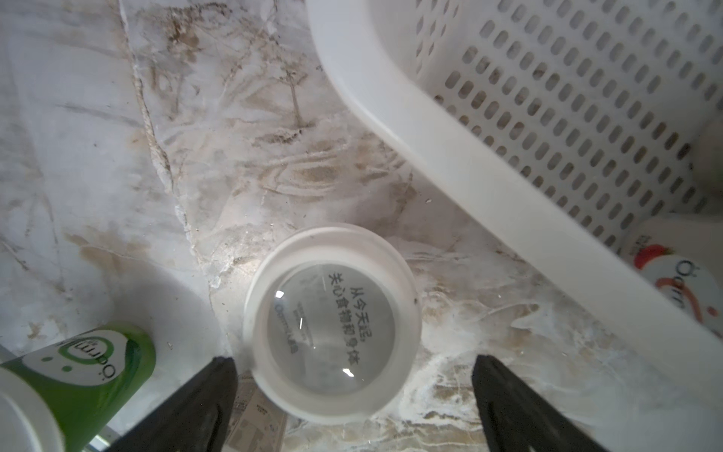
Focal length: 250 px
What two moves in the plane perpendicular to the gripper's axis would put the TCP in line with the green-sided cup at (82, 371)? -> To center the green-sided cup at (82, 371) on the tool axis, the gripper moves 5.8 inches left and 1.5 inches down.
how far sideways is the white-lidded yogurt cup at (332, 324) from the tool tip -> For the white-lidded yogurt cup at (332, 324): 0.4 inches left.
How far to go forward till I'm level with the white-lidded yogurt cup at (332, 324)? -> About 0.5 inches, forward only.
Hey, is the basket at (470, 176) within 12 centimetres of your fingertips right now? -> yes
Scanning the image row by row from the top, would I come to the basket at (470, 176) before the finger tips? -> Yes.
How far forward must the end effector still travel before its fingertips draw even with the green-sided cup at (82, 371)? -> 1.0 inches from the fingertips.
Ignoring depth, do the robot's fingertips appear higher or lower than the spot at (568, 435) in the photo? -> The robot's fingertips are higher in the photo.
